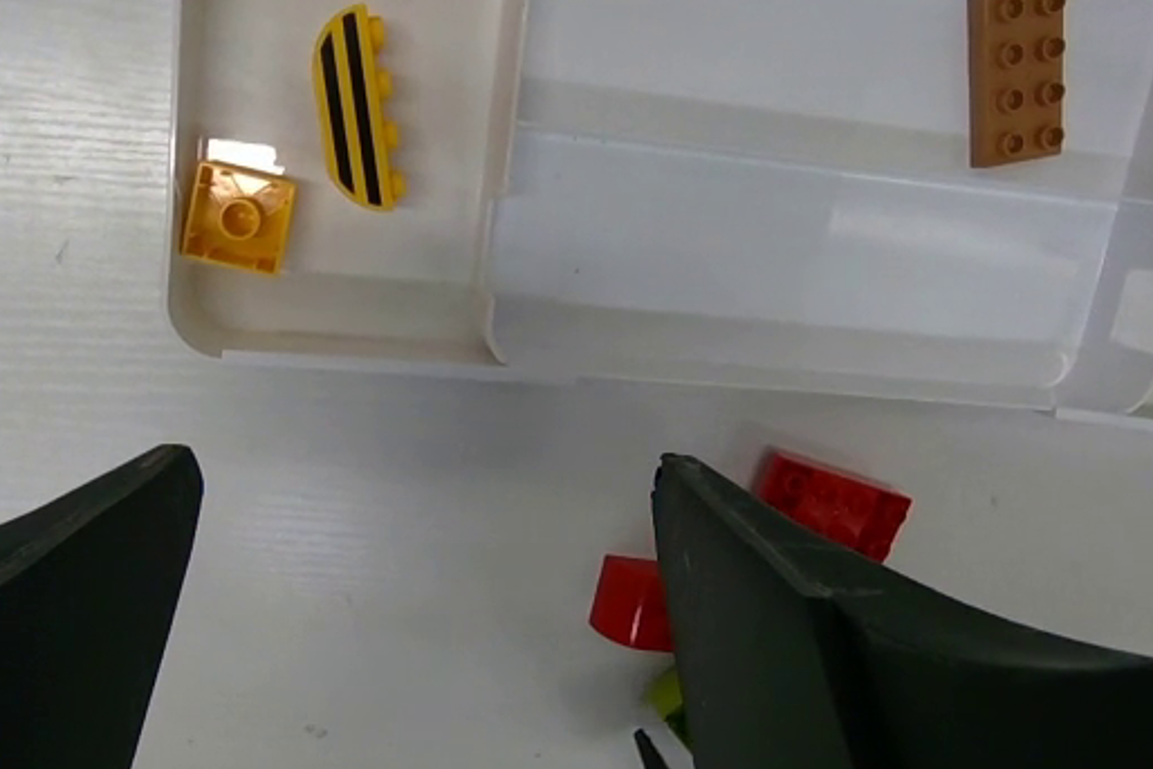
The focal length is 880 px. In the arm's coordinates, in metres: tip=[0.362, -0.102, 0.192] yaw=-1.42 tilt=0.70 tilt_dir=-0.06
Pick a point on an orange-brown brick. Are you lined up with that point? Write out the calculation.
Orange-brown brick: at (1017, 21)
Spot straight below the gripper: (354, 322)
Offset right in the image ≈ 0.243 m
Offset up in the image ≈ 0.110 m
Image right, in the arm's axes = (cos(yaw), sin(yaw)) = (cos(-1.42), sin(-1.42)) = (0.150, -0.989)
Image up, in the arm's axes = (-sin(yaw), cos(yaw)) = (0.989, 0.150)
Move = offset right * image right + offset up * image up = 0.243 * (0.150, -0.989) + 0.110 * (0.989, 0.150) = (0.145, -0.224) m
New position = tip + move = (0.362, -0.102) + (0.145, -0.224) = (0.507, -0.326) m
Distance to move = sqrt(0.145^2 + (-0.224)^2) = 0.267 m
Lined up (within 0.02 m)? 0.267 >= 0.02, so no
